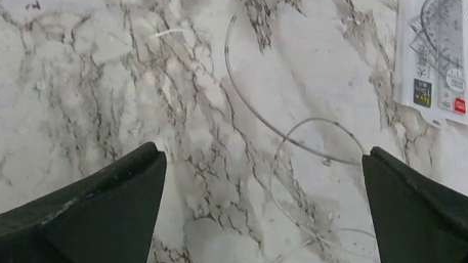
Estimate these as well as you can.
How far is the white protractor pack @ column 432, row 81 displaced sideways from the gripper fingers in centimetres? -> Approximately 15.2 centimeters right.
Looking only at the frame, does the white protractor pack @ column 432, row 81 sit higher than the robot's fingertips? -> Yes.
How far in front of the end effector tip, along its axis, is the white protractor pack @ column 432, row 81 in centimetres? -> Roughly 17.8 centimeters.
